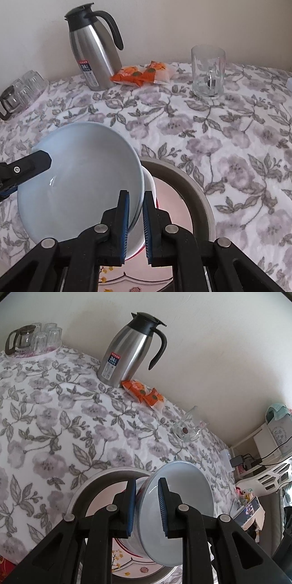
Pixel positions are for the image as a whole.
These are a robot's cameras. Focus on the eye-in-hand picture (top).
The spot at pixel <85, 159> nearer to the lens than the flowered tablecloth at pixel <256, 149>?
Yes.
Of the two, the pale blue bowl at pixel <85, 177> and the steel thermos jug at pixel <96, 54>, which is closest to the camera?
The pale blue bowl.
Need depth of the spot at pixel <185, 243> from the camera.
Approx. 6.4 cm.
